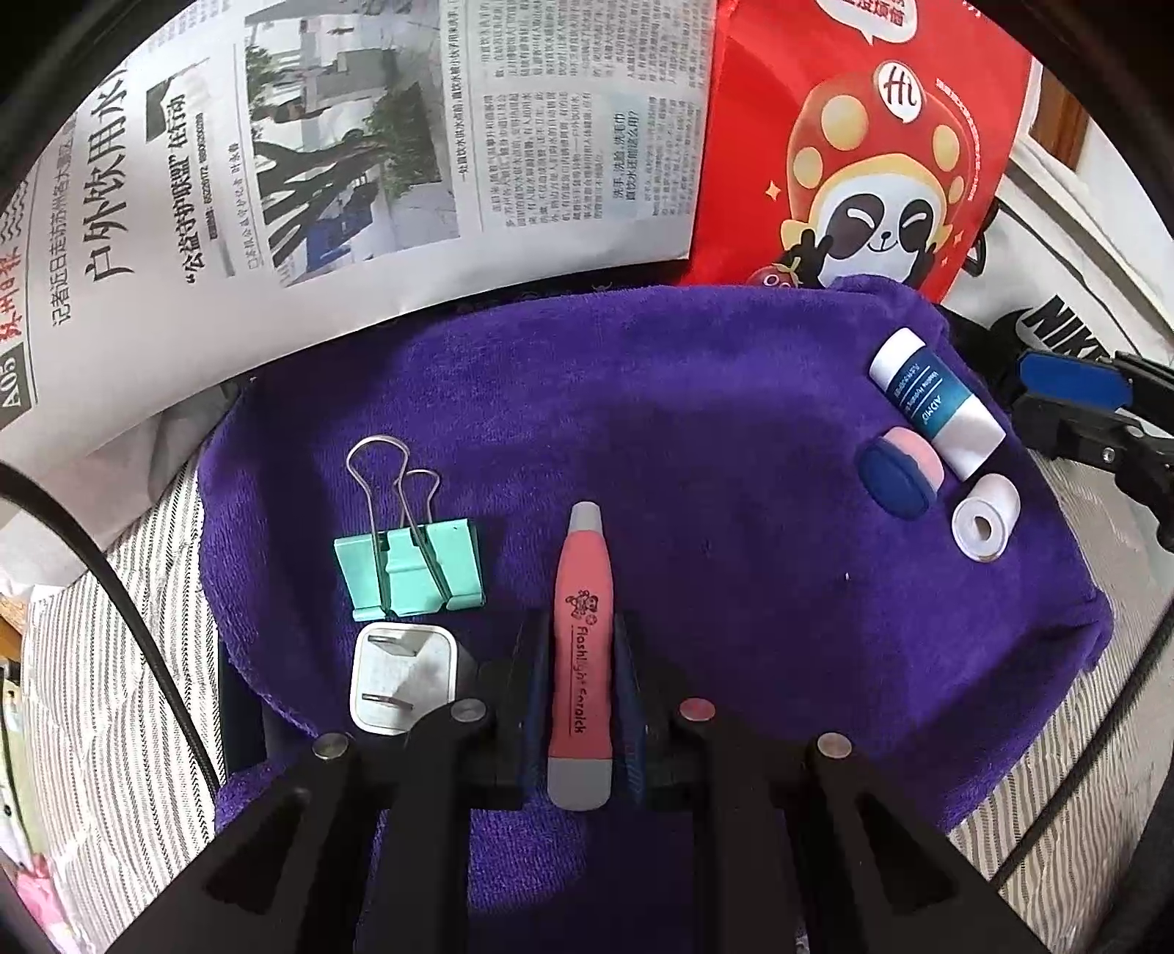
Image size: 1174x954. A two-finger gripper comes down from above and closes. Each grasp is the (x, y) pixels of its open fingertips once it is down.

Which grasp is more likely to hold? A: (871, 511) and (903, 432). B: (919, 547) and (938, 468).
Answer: A

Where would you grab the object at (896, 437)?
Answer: [[863, 501], [889, 423]]

